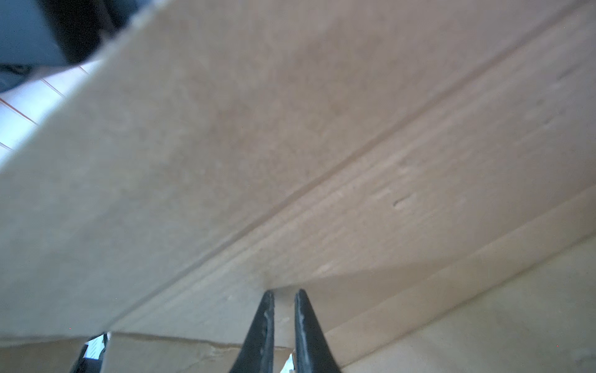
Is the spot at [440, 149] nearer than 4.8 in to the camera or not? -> yes
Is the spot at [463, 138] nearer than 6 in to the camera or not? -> yes
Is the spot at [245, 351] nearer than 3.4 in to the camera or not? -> yes
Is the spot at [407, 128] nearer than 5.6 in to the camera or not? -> yes
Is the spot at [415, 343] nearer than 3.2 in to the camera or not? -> no
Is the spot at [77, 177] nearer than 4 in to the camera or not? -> yes
